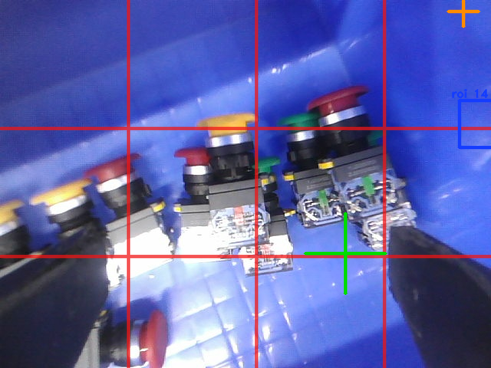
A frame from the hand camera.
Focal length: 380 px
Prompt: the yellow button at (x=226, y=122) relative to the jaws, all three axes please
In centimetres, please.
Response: left: 0.9 centimetres, up: 2.2 centimetres, forward: 11.2 centimetres

